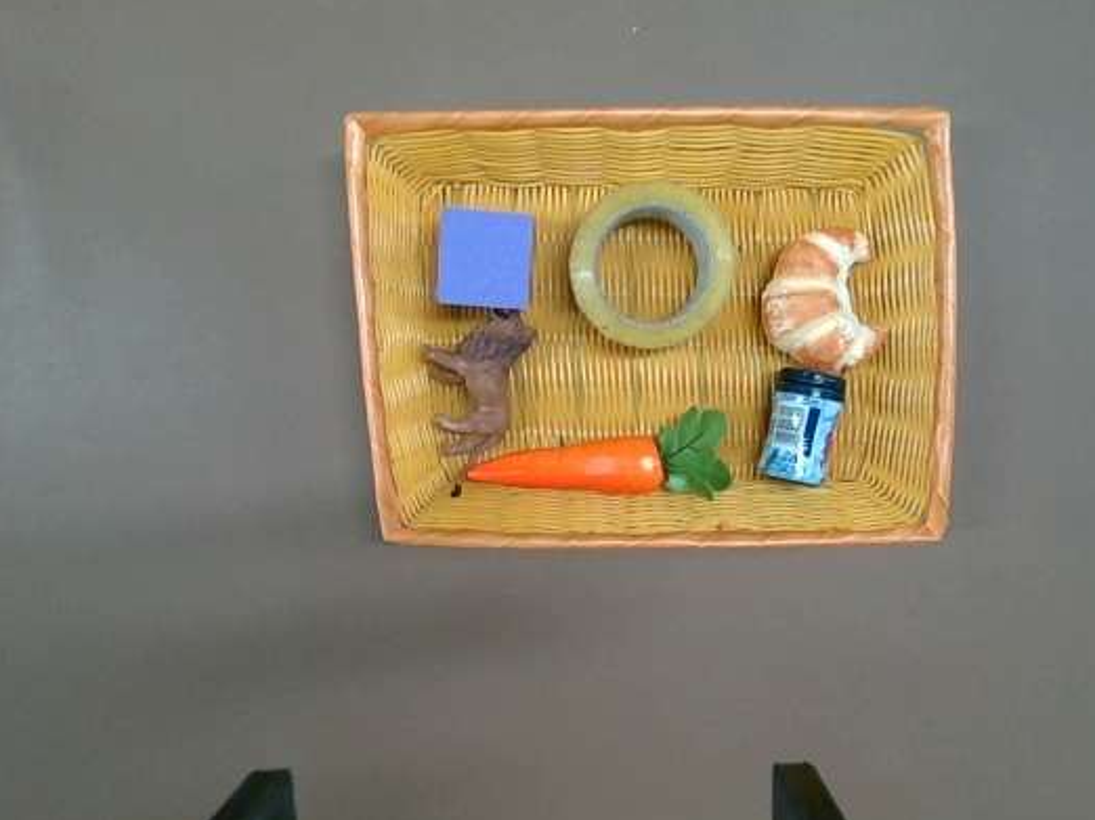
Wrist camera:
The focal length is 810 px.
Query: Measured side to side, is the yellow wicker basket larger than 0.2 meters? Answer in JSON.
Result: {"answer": true}
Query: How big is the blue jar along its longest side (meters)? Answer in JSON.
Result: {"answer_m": 0.077}
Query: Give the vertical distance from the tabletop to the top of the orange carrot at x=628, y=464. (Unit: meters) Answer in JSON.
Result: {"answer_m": 0.021}
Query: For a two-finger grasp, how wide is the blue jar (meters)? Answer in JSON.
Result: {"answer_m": 0.044}
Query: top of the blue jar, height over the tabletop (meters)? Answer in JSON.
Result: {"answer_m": 0.032}
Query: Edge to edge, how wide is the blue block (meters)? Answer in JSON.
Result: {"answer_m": 0.059}
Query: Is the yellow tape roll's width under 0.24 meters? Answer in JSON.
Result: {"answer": true}
